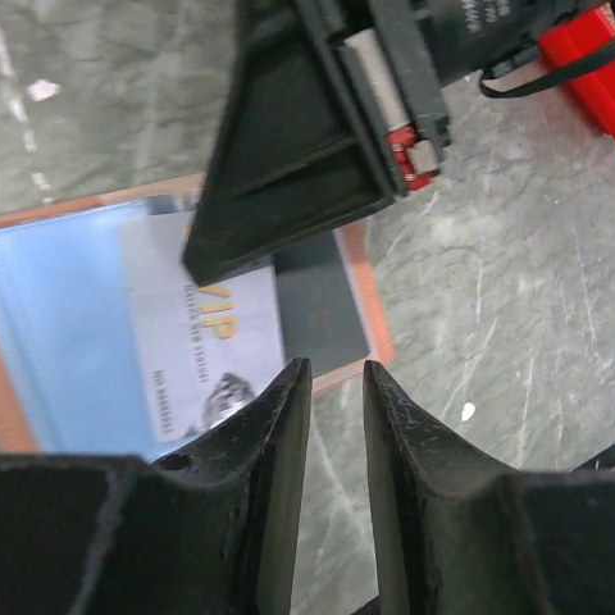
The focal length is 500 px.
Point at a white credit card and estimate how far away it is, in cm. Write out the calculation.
Pixel: (209, 340)
Edge pixels: (134, 332), (277, 312)
Size in pixels = √((277 − 134)² + (332 − 312)²) = 144 px
Actual size ≈ 5.7 cm
Distance from the camera = focal length × actual size / size in pixels = 500 × 5.7 / 144 = 19.8 cm
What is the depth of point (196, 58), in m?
0.198
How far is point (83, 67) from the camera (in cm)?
17.9
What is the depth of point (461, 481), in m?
0.067
